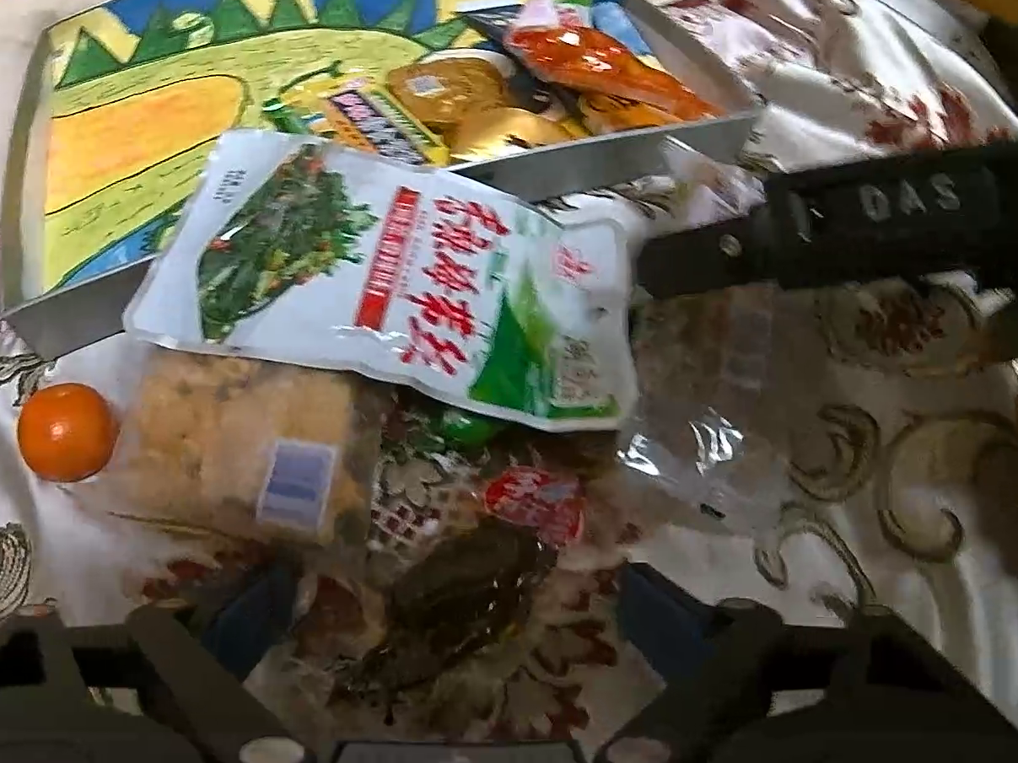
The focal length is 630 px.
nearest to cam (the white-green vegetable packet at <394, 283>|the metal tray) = The white-green vegetable packet.
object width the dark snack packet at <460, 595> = 1.0 inches.
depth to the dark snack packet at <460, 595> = 5.8 inches.
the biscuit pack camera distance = 5.9 inches.
